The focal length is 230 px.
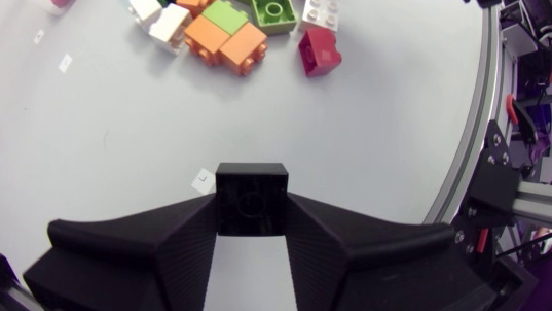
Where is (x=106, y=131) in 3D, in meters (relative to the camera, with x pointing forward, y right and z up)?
(0.168, -0.151, 0.019)

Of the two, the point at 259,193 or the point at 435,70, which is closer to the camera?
the point at 259,193

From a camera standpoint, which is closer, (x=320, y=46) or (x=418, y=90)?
(x=320, y=46)

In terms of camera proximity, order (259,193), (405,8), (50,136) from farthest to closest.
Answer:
(405,8) → (50,136) → (259,193)

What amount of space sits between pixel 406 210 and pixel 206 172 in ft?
0.662

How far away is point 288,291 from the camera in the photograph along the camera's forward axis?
0.201 m

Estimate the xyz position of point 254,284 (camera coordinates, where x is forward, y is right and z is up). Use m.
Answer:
(0.196, -0.017, -0.122)

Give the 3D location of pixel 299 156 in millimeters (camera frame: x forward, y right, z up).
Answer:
(193, 20, -1)

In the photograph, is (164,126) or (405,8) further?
(405,8)

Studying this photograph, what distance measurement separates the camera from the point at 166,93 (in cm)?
17.4

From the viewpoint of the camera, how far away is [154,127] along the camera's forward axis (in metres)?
0.175

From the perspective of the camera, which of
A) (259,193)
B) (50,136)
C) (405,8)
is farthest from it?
(405,8)

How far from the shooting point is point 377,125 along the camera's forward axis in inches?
7.96

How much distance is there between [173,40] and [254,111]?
88 mm

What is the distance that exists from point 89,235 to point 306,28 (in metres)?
0.202

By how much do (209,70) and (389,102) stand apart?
0.168 meters

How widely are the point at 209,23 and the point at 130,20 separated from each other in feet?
0.318

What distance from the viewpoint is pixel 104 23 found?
0.158m

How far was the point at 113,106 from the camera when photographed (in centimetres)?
16.7

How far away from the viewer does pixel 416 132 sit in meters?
0.210

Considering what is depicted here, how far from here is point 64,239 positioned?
3.3cm

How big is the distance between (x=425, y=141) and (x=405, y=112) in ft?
0.133

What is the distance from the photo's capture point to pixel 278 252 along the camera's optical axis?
0.644 ft
